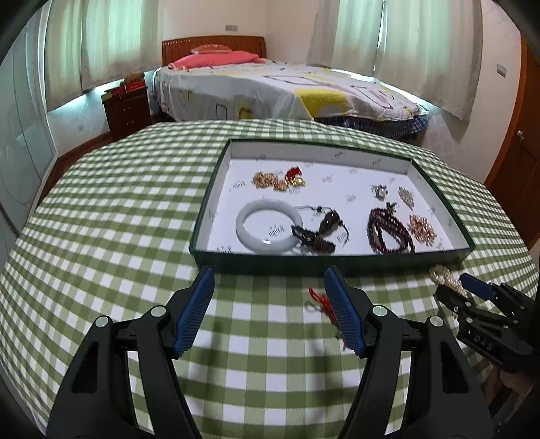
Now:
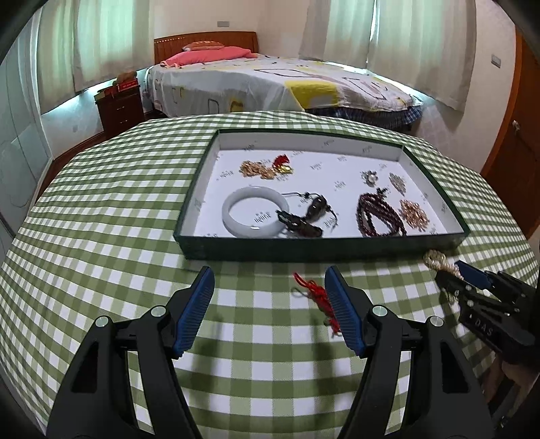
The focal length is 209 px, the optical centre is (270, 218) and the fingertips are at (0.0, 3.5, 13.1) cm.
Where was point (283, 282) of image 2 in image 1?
[297, 297]
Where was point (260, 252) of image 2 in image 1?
[274, 267]
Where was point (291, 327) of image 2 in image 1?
[303, 340]
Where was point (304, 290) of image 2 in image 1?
[317, 305]
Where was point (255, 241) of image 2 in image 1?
[270, 257]
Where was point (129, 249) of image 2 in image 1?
[140, 258]
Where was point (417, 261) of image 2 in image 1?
[424, 276]
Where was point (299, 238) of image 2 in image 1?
[312, 254]
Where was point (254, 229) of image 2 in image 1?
[267, 243]
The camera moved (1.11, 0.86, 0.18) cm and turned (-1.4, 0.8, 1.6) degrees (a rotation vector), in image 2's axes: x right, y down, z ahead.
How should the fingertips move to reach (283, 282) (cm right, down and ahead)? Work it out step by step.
In image 1: (297, 297)
Lens distortion: small
Corrected for the turn = (297, 297) rotated by (1.4, -0.8, -1.6) degrees = (296, 290)
Shift in x = 296 - 283 = 13 px
Pixels from centre = 296 - 270 = 26 px
Depth = (focal length · move right - pixels from centre · move ahead) / shift = (209 · 1.11 - 26 · 0.18) / 13 = (231.99 - 4.68) / 13 = 227.31 / 13 = 17.5 cm
Right of the camera ≈ 1.1 cm
Down from the camera ≈ 5.6 cm
Offset = (right, down, depth) - fingertips = (1.1, 5.6, 17.5) - (0.0, 3.5, 13.1) = (1.1, 2.1, 4.4) cm
Between the fingers? no
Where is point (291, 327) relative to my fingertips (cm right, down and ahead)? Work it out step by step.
In image 1: (303, 340)
Lens distortion: too large to triangulate
Depth ≈ 14.1 cm
Right of the camera ≈ 1.5 cm
Down from the camera ≈ 8.2 cm
Offset = (right, down, depth) - fingertips = (1.5, 8.2, 14.1) - (0.0, 3.5, 13.1) = (1.5, 4.7, 1.0) cm
Between the fingers? no
